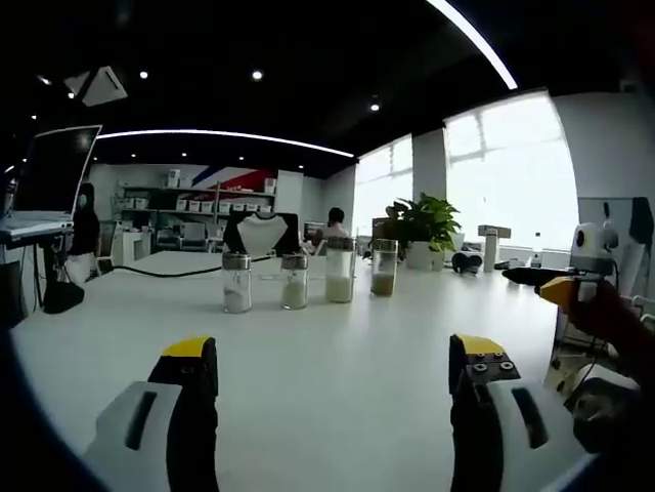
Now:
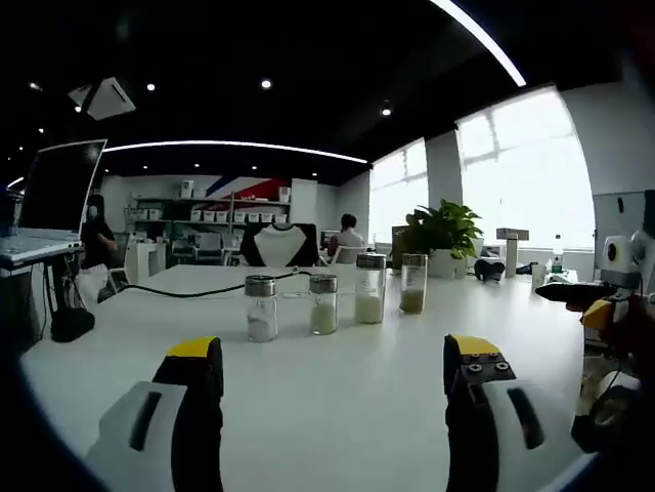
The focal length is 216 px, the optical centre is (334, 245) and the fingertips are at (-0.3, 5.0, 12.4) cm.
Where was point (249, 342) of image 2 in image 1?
[224, 313]
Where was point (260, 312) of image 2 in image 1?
[236, 285]
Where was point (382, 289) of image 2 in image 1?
[352, 270]
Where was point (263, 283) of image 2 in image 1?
[239, 257]
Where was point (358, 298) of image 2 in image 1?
[329, 279]
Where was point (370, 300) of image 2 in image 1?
[341, 281]
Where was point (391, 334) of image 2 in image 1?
[362, 315]
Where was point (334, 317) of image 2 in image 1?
[304, 293]
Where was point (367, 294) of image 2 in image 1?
[339, 275]
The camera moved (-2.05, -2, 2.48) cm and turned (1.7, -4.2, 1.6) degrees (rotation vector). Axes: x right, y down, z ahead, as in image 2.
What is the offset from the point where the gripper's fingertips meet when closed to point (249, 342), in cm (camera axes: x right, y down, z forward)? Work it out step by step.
In image 1: (224, 313)
Lens distortion: too large to triangulate
Depth ~ 25.6 cm
Right of the camera ~ -11.7 cm
Down from the camera ~ 13.3 cm
From the fingertips = (right, down, depth) - fingertips = (-11.7, 13.3, 25.6) - (-0.3, 5.0, 12.4) = (-11.4, 8.3, 13.2) cm
Between the fingers? no
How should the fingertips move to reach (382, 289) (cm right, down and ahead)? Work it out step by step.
In image 1: (352, 270)
Lens distortion: too large to triangulate
Depth ~ 36.3 cm
Right of the camera ~ 8.3 cm
Down from the camera ~ 7.7 cm
From the fingertips = (right, down, depth) - fingertips = (8.3, 7.7, 36.3) - (-0.3, 5.0, 12.4) = (8.6, 2.7, 23.9) cm
Between the fingers? no
